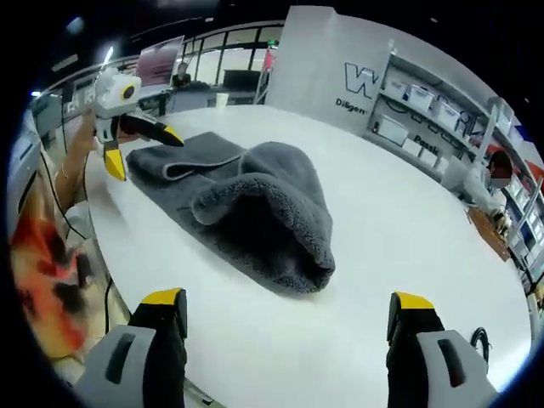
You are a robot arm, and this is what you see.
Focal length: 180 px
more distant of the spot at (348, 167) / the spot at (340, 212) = the spot at (348, 167)
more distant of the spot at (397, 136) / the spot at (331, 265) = the spot at (397, 136)
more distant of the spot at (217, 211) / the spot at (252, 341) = the spot at (217, 211)
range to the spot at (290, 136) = 58 cm
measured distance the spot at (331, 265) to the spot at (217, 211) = 12 cm
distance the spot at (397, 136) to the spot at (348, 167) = 199 cm
